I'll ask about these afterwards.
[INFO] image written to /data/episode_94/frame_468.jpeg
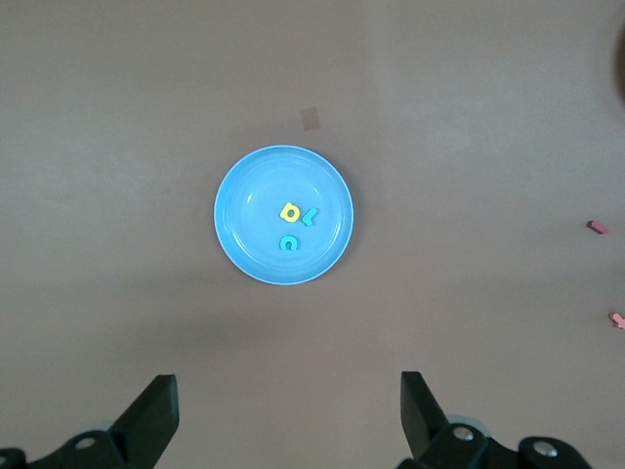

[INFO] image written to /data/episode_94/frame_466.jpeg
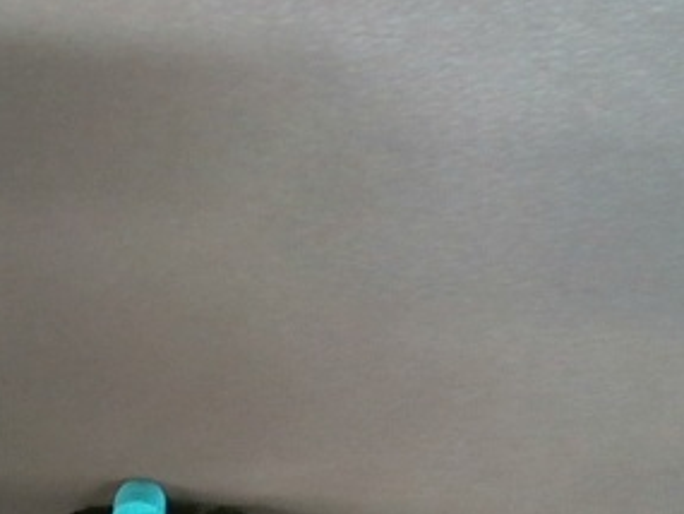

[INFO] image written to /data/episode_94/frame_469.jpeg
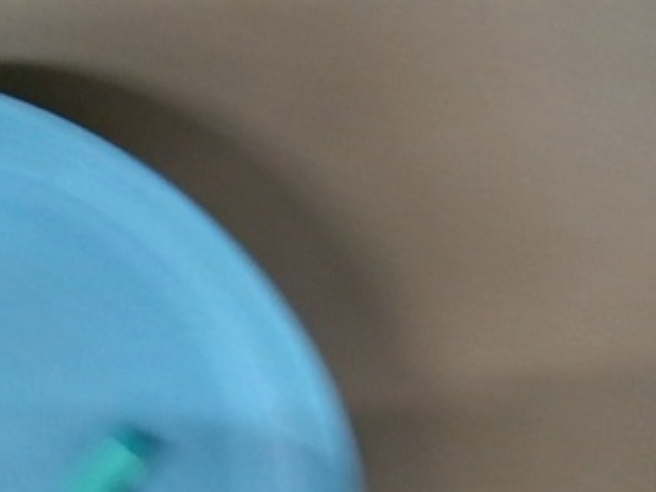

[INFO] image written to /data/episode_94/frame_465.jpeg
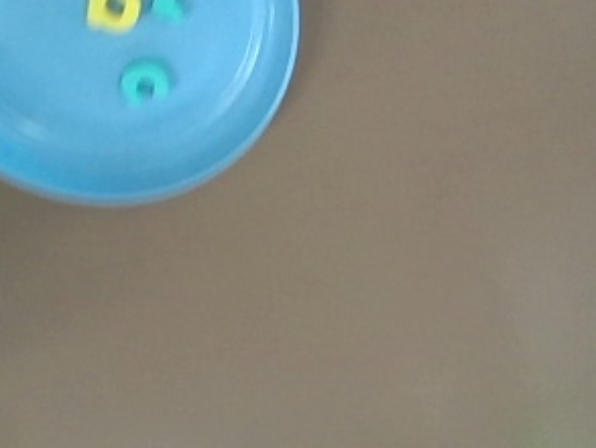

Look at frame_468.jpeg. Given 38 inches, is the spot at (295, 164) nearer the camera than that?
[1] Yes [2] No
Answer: 1
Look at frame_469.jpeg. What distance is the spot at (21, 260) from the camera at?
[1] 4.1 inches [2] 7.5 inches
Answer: 2
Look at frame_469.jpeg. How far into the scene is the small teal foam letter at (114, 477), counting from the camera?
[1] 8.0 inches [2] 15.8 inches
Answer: 1
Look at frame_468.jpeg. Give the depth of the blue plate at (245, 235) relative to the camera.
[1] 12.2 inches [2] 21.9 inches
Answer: 2
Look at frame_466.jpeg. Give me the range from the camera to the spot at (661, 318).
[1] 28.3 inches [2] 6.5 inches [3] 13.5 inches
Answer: 2
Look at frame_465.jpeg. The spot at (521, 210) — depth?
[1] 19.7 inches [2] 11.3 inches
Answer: 1
